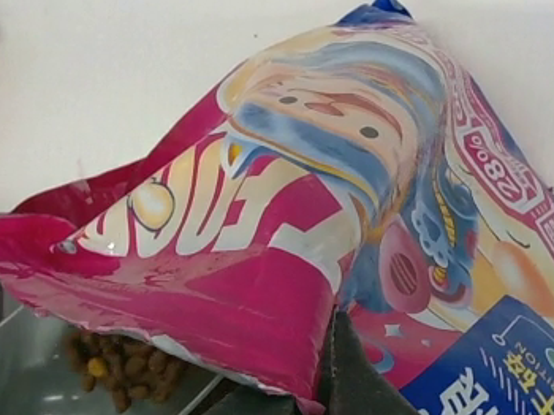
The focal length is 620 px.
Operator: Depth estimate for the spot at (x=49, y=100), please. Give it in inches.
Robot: 21.6in, roughly.
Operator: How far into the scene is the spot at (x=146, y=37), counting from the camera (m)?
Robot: That's 0.519m.
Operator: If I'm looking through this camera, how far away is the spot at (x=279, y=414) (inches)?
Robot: The depth is 3.4in.
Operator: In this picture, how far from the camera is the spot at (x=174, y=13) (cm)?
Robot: Depth: 51.0cm.
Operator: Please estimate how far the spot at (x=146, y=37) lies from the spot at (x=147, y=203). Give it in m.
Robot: roughly 0.393m
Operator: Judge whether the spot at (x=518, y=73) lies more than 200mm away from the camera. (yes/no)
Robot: Yes.
